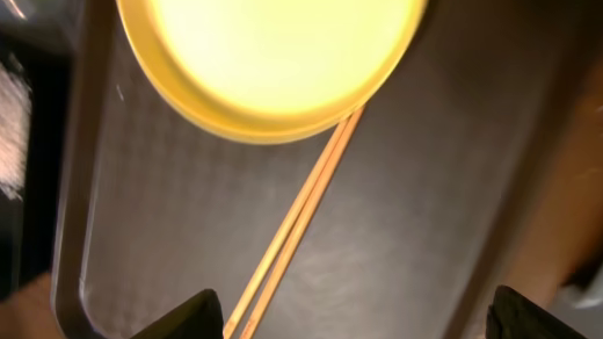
The textured brown serving tray located at (179, 195) lands on which side, right or left, if the image is flipped top-to-bottom?
[A] left
[B] right
[A] left
Should the camera pan right to bring the textured brown serving tray located at (179, 195) to the centre of the shot?
[A] yes
[B] no
[B] no
